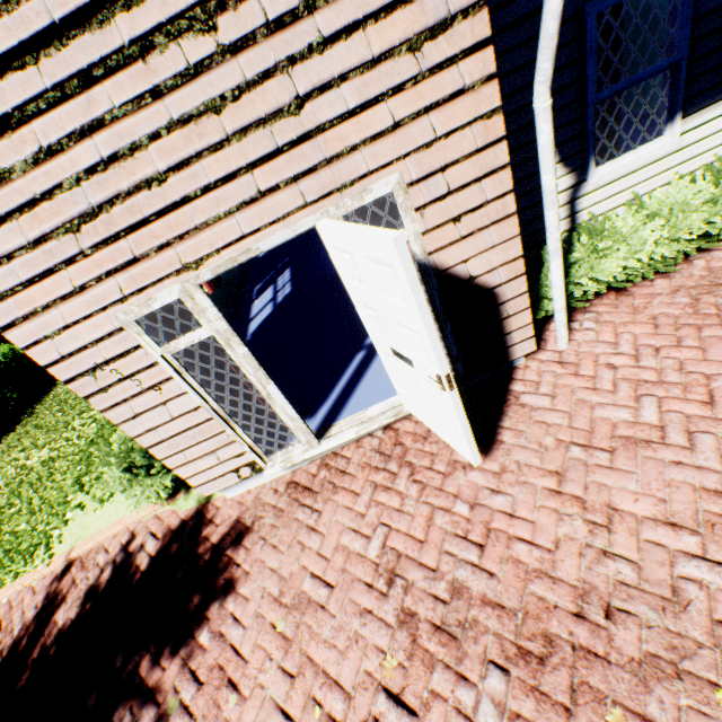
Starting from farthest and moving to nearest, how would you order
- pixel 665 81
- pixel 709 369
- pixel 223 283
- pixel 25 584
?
pixel 223 283 > pixel 25 584 > pixel 665 81 > pixel 709 369

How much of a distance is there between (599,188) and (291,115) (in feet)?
12.4

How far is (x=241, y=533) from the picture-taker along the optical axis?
4066 mm

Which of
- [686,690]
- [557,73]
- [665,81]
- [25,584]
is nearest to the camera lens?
[686,690]

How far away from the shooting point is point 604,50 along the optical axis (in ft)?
12.4

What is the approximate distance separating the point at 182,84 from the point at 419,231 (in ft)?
6.06

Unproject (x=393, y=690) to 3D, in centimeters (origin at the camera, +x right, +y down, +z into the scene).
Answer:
(22, 228, 250)

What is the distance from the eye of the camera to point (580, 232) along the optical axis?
429 cm

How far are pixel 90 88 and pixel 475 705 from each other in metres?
4.43

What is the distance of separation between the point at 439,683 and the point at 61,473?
815 centimetres

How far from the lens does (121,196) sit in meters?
2.46

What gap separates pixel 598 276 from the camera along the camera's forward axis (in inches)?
154

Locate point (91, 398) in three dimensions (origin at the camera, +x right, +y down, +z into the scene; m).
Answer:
(-2.44, 0.34, 3.28)

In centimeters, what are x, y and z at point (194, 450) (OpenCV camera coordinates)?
(-177, 95, 384)

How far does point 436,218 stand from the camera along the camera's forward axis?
293 centimetres

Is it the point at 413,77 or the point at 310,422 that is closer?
the point at 413,77

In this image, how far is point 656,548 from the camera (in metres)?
2.46

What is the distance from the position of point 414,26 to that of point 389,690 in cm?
438

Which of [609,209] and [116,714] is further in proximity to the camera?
[609,209]

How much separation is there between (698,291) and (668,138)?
1787 millimetres

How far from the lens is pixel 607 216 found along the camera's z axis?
167 inches

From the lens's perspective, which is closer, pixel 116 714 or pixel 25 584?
pixel 116 714

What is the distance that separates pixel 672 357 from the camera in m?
3.42
